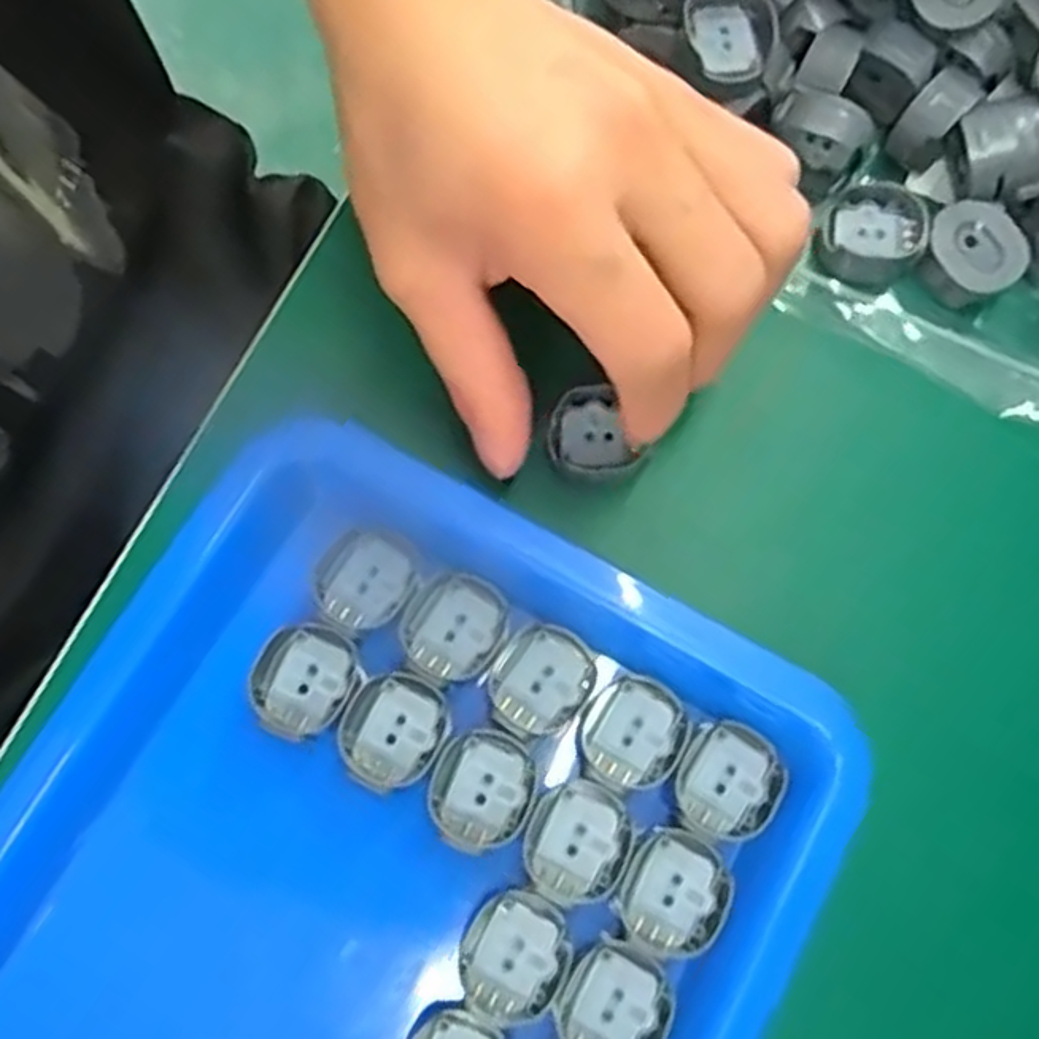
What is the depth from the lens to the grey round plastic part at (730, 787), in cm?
24.6
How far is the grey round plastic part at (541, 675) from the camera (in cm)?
25.2
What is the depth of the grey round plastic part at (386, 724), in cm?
24.8
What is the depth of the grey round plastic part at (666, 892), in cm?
23.8
